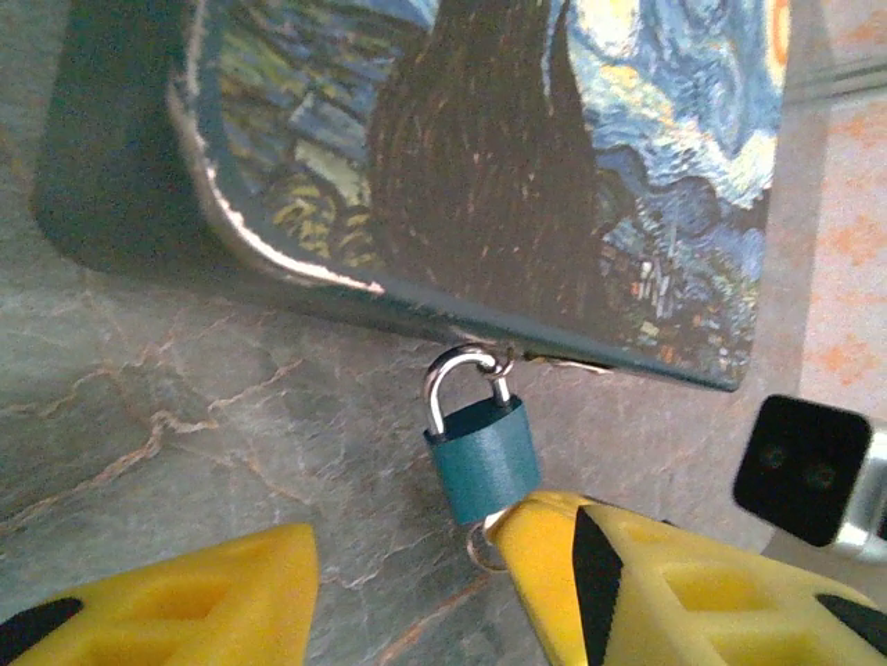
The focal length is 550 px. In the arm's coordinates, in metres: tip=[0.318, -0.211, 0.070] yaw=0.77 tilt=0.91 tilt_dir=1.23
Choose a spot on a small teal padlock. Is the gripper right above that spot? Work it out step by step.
Small teal padlock: pixel (478, 454)
Where the gripper would land: (265, 464)
Gap right in the picture ≈ 0.029 m
Gap up in the picture ≈ 0.004 m
Picture right, in the arm's axes = (cos(yaw), sin(yaw)) = (cos(0.77), sin(0.77)) = (0.718, 0.696)
Picture up, in the arm's axes = (-sin(yaw), cos(yaw)) = (-0.696, 0.718)
Move = gap right × picture right + gap up × picture up = 0.029 × (0.718, 0.696) + 0.004 × (-0.696, 0.718) = (0.018, 0.023) m
Goal = tip + move = (0.318, -0.211) + (0.018, 0.023) = (0.336, -0.188) m
Distance to move = √(0.018² + 0.023²) = 0.029 m
Lined up (within 0.02 m)? 0.029 ≥ 0.02, so no
